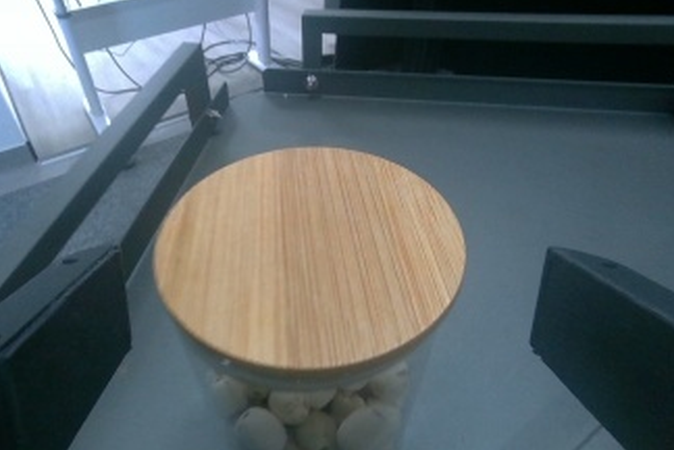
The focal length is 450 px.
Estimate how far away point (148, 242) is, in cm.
22.1
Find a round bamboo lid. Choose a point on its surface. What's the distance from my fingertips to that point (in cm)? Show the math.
Where the fingertips would meet: at (329, 265), depth ≈ 11.4 cm
Round bamboo lid: at (310, 257), depth ≈ 9.4 cm
Forward = object depth - fingertip depth = 9.4 - 11.4 = -2.0 cm
Right of the fingertips ≈ -0.5 cm
Down from the fingertips ≈ -0.3 cm
Distance = √(forward² + right² + down²) = √((-2.0)² + (-0.5)² + (-0.3)²) = 2.1 cm
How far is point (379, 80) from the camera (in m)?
0.31
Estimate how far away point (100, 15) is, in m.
1.50
